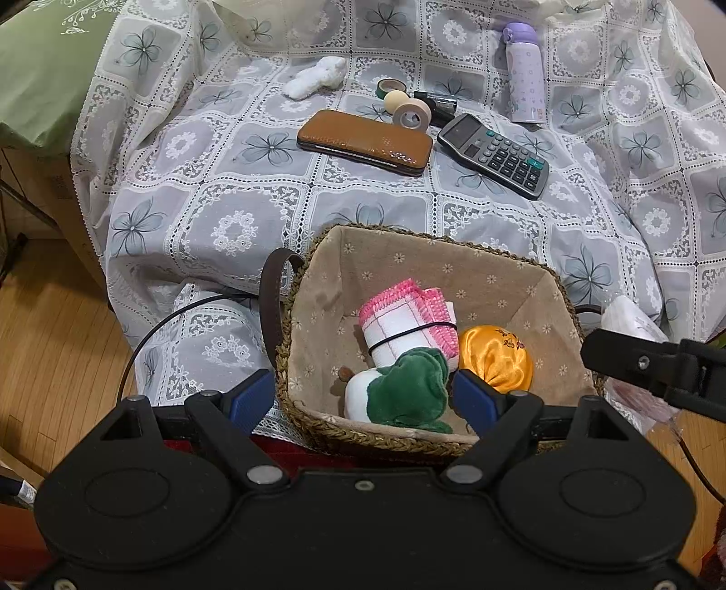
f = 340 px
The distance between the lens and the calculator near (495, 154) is 14.9 in.
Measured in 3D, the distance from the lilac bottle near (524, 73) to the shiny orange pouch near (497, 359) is 18.6 in.
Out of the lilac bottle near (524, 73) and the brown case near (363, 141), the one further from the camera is the lilac bottle.
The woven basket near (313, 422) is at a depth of 6.4 in.
